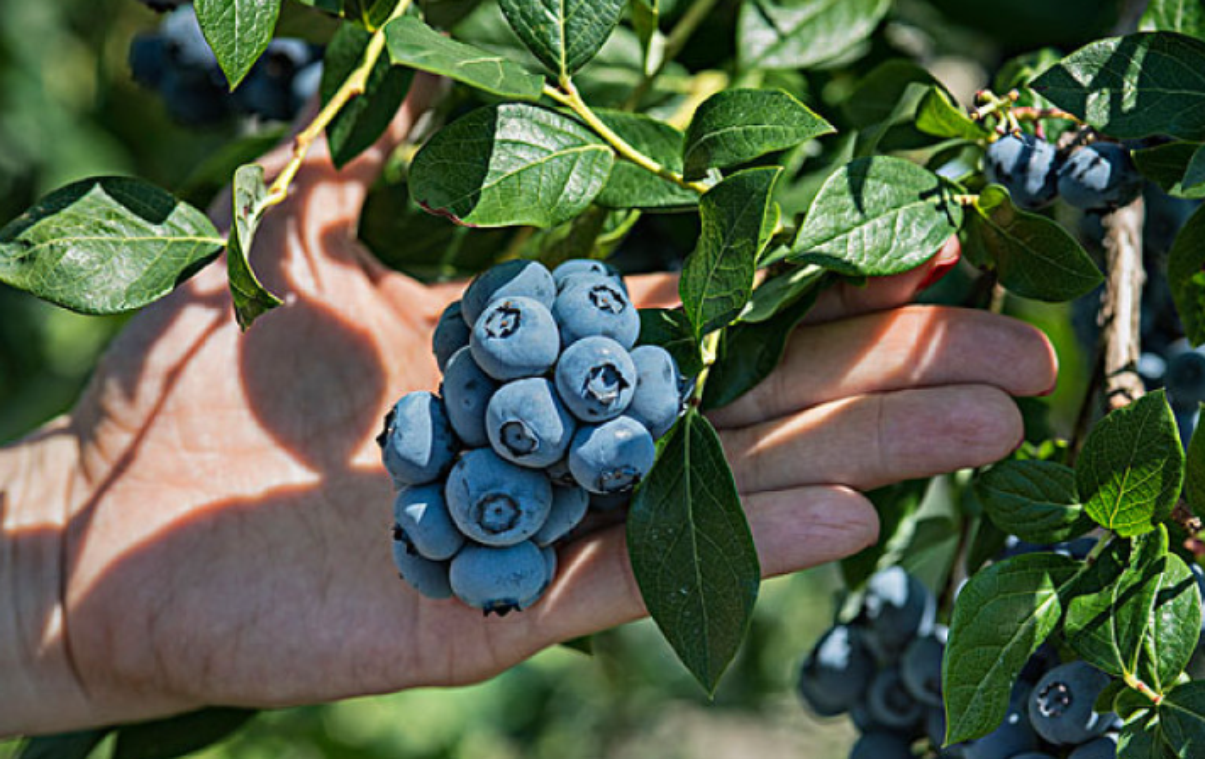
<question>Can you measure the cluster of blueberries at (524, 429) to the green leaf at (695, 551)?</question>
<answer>About 4.0 centimetres</answer>
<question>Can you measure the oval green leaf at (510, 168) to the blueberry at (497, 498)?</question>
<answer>About 5.8 centimetres</answer>
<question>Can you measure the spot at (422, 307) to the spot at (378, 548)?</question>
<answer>About 6.2 centimetres</answer>
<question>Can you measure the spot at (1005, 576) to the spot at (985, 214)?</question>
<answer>About 6.9 centimetres</answer>
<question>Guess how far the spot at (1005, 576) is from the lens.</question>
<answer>About 31.8 centimetres</answer>
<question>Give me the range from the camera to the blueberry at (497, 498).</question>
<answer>About 31.7 centimetres</answer>
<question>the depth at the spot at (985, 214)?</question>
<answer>About 33.7 centimetres</answer>
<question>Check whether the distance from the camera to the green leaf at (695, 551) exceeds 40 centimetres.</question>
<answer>No</answer>
